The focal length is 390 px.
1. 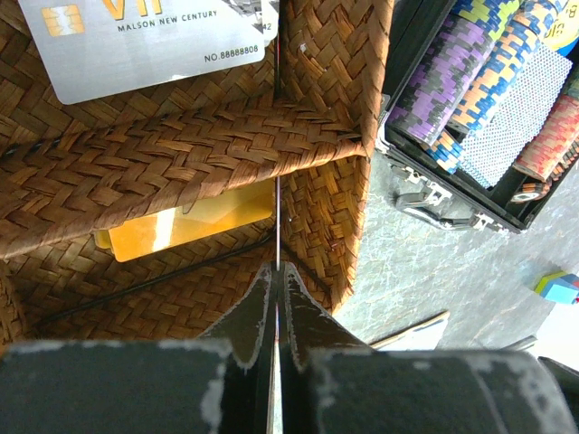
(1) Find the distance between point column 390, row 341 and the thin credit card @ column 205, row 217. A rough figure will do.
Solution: 33 centimetres
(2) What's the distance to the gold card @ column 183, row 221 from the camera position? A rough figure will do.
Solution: 19 centimetres
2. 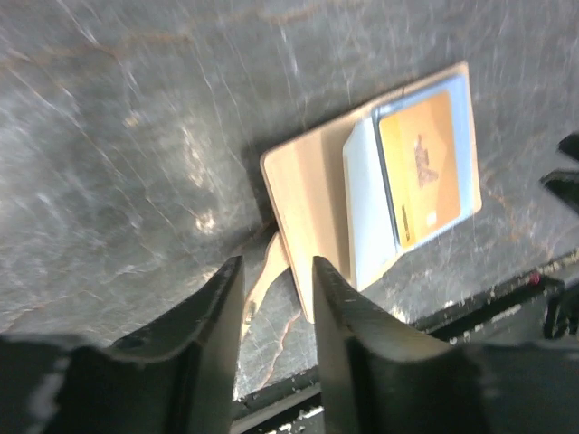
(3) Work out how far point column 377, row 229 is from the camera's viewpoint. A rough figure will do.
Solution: 24 centimetres
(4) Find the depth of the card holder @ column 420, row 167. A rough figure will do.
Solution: 24 centimetres
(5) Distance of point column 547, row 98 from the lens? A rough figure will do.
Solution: 31 centimetres
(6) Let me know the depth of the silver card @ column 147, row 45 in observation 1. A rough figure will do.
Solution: 14 centimetres
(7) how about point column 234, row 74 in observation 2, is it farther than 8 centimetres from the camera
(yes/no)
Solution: yes
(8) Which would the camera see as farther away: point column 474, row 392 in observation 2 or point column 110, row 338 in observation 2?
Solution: point column 110, row 338 in observation 2
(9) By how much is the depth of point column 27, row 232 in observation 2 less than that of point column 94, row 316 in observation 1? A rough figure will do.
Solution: 6 centimetres
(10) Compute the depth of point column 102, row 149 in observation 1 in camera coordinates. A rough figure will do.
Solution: 16 centimetres
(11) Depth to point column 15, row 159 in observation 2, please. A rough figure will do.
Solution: 14 centimetres
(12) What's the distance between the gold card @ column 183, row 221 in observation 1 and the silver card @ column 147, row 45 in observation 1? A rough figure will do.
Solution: 8 centimetres
